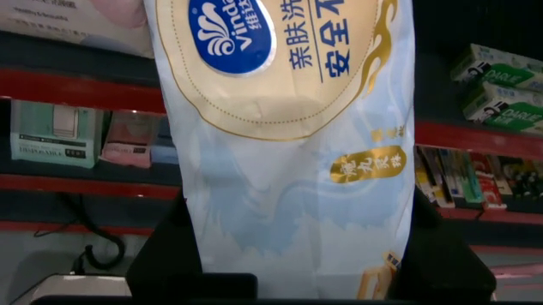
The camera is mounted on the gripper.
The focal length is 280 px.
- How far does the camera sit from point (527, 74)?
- 46.1 centimeters, roughly.
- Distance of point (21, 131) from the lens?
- Close to 64.0 centimeters.
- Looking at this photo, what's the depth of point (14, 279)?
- Depth: 99.5 centimeters.
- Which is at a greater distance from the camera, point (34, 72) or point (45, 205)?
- Farther: point (45, 205)
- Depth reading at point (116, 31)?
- Roughly 31.3 centimeters from the viewpoint.
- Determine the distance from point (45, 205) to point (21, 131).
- I get 44.9 centimeters.
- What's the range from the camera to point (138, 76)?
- That's 35.4 centimeters.
